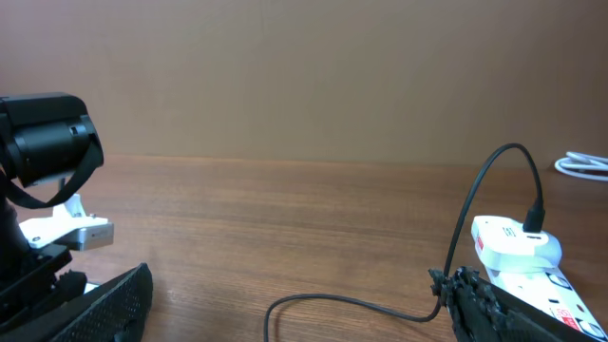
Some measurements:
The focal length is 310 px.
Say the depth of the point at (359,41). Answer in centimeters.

54.1 cm

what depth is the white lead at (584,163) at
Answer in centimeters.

54.0 cm

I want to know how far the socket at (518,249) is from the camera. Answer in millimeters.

295 mm

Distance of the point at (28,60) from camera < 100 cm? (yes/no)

yes

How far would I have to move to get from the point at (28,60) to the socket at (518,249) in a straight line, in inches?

38.5 in

